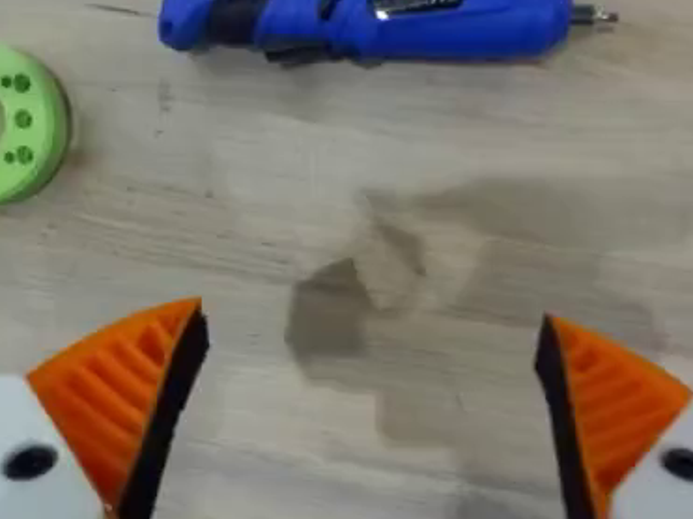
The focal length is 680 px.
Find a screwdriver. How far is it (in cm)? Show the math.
Location: (365, 10)
Edges: (159, 8), (572, 1)
Span in pixels = √((572 - 159)² + (8 - 1)²) = 413 px
True span ≈ 20.1 cm
Depth = focal length × true span / span in pixels = 680 × 20.1 / 413 = 33.1 cm
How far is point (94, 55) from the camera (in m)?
0.381
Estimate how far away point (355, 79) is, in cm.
36.8
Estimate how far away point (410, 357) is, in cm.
37.2
